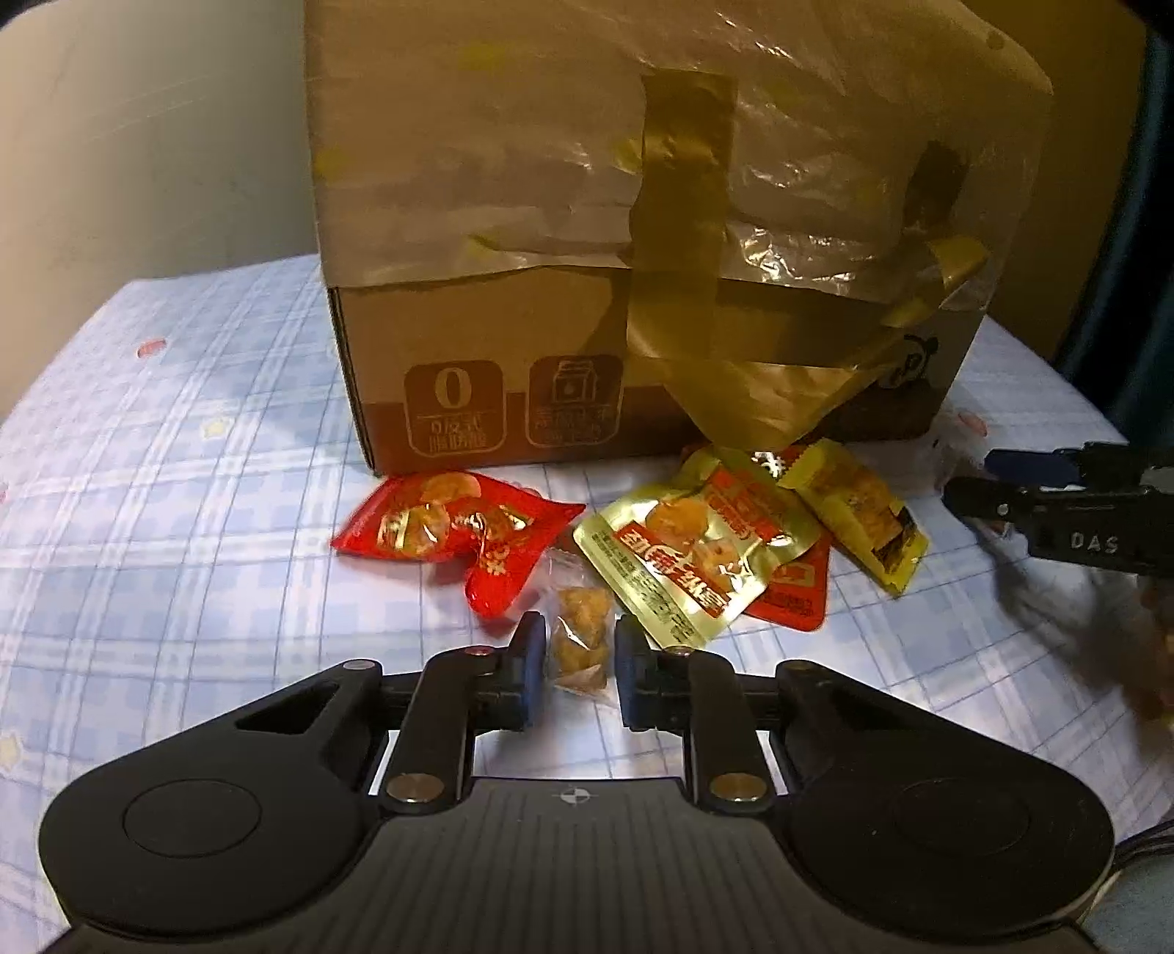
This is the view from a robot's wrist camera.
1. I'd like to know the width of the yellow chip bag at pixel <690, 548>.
5.7 centimeters
